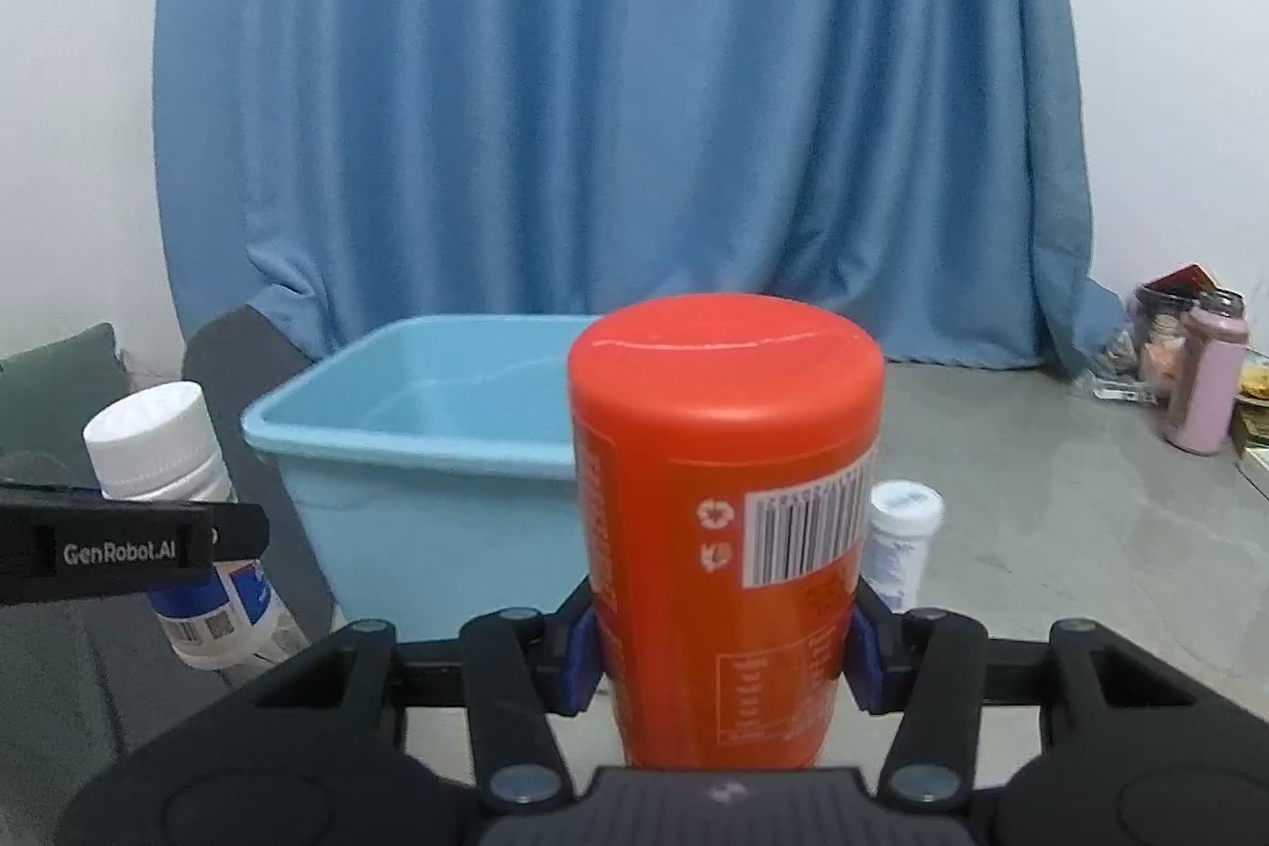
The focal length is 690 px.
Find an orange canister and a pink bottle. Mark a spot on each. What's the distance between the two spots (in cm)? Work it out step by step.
Orange canister: at (725, 421), depth ~ 7.6 cm
Pink bottle: at (1199, 412), depth ~ 64.1 cm
Offset in the image plane ~ 52.9 cm
Depth offset = 64.1 - 7.6 = 56.5 cm
Distance = sqrt(offset in the image plane**2 + depth offset**2) = sqrt(52.9**2 + 56.5**2) = 77.4 cm
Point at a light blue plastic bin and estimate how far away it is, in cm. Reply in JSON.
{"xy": [424, 457], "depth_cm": 28.2}
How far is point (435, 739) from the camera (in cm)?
34.0
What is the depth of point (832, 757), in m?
0.335
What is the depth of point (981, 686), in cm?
7.6
